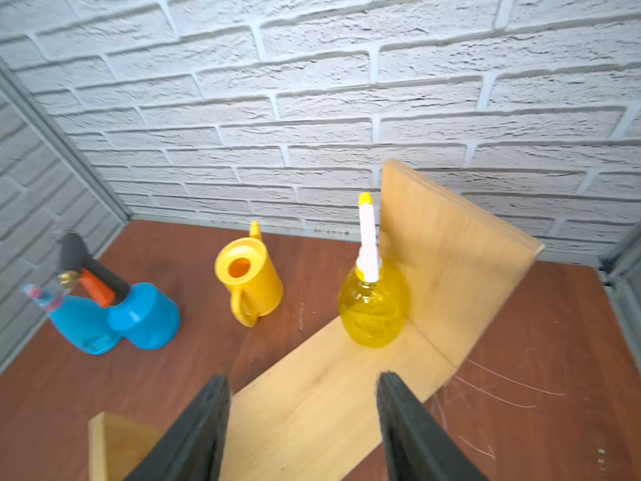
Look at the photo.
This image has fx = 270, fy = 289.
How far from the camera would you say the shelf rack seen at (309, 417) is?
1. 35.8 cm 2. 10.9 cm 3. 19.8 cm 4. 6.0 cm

1. 35.8 cm

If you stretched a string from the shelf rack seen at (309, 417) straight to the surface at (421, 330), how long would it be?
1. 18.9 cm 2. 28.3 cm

1. 18.9 cm

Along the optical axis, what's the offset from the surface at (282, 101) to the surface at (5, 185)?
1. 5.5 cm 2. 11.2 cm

2. 11.2 cm

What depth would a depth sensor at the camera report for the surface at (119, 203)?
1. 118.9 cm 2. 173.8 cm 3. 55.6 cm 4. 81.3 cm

4. 81.3 cm

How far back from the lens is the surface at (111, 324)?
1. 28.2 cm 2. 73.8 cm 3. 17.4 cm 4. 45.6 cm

4. 45.6 cm

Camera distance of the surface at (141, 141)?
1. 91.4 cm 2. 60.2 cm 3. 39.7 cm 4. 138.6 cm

2. 60.2 cm

